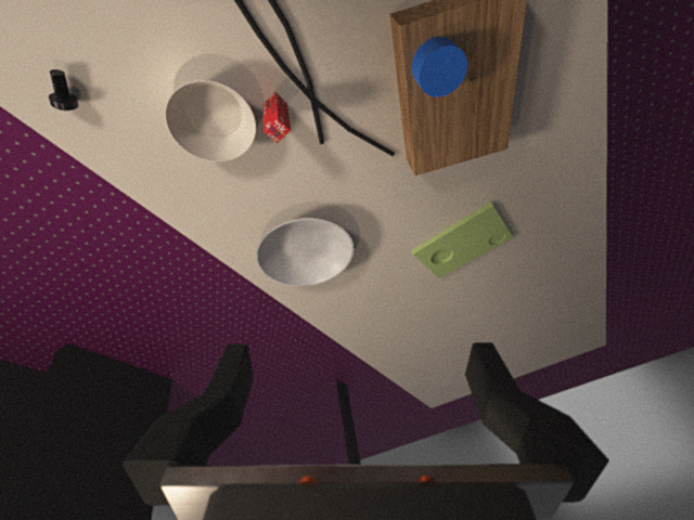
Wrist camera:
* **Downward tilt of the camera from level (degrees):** 41
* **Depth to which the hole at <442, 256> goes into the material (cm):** 0.7
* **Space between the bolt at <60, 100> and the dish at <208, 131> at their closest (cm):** 8.4
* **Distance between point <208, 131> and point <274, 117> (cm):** 9.8
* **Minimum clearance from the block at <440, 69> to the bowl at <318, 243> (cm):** 12.5
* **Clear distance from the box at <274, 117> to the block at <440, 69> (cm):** 12.5
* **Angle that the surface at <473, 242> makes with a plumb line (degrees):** 90
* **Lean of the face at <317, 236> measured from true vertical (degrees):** 90
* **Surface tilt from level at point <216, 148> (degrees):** 62
